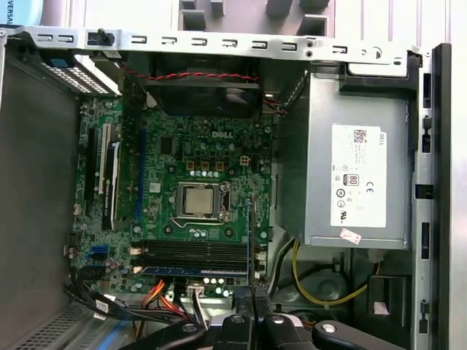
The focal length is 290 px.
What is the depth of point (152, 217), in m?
0.358
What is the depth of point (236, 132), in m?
0.365
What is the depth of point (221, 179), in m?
0.360
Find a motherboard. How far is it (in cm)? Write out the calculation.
Position in the image: (172, 197)
Endpoints: (76, 183), (269, 202)
Apparent size = √((269 − 76)² + (202 − 183)²) = 194 px
True size ≈ 24.2 cm
Distance from the camera = focal length × true size ÷ apparent size = 290 × 24.2 ÷ 194 = 36.2 cm
